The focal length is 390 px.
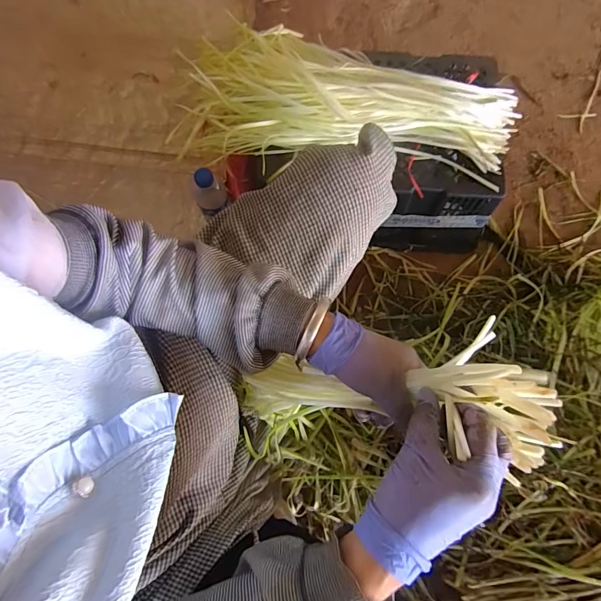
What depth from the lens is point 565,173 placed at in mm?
812

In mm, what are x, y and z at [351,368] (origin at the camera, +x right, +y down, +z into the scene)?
(39, 53, 298)

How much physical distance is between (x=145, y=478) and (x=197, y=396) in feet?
0.394

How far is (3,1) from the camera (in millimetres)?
928

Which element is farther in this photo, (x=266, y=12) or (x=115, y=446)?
(x=266, y=12)

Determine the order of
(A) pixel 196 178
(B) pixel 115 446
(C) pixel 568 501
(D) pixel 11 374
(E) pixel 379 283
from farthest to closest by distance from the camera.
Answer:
(E) pixel 379 283 > (A) pixel 196 178 > (C) pixel 568 501 > (B) pixel 115 446 > (D) pixel 11 374

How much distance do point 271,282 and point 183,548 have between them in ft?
0.917

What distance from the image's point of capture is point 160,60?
89.3 cm

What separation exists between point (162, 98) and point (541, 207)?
87.2cm

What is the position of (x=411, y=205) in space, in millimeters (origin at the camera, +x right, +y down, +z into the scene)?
(191, -163, 660)

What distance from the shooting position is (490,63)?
68.6cm

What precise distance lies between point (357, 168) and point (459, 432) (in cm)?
26.2

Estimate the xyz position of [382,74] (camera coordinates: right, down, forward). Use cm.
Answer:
(13.0, -35.8, 61.0)

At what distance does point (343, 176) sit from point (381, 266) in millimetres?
403

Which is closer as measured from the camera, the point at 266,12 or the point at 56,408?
the point at 56,408

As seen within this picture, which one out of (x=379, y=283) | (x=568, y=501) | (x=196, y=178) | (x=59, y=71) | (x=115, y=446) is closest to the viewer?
(x=115, y=446)

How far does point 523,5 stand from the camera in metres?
0.918

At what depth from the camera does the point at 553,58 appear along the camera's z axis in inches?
34.39

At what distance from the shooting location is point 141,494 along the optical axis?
24.1cm

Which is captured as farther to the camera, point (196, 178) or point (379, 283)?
point (379, 283)

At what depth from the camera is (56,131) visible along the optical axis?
0.855 metres

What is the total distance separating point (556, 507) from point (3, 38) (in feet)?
4.559

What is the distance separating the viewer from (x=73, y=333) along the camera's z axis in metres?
0.248
